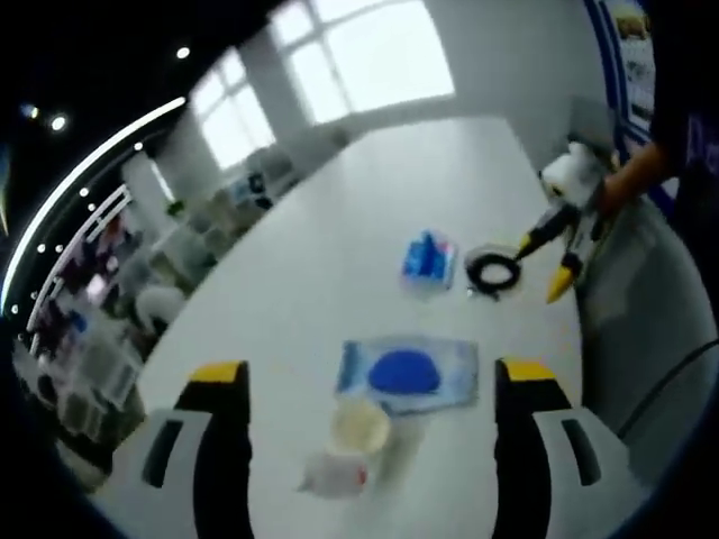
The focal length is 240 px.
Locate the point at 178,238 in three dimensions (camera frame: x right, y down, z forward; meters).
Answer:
(-2.234, -0.292, 2.131)

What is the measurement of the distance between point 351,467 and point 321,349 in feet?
0.758

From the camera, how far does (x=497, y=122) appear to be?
4.053 feet

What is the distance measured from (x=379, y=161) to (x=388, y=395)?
1105 millimetres

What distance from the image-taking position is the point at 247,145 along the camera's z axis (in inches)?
115.30

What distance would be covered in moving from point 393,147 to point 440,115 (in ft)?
3.629

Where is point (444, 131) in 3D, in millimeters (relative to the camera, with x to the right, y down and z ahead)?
(481, -836, 1300)

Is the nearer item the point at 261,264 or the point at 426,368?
the point at 426,368

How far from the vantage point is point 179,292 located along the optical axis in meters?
1.755

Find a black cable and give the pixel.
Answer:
(493, 272)

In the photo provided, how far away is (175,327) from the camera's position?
0.659 m

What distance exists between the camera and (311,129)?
1578 mm

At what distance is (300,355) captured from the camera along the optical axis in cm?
43.3

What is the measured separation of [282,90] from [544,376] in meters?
3.166

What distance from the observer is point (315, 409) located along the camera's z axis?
339mm

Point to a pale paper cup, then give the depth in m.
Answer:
(361, 427), 0.236 m

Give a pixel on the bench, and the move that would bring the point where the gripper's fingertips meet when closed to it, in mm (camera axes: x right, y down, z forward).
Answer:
(326, 259), offset (-112, -60, 518)

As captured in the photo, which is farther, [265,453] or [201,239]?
[201,239]

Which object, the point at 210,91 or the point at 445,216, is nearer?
the point at 445,216

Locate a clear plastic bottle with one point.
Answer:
(333,475)

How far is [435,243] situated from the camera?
0.524 meters
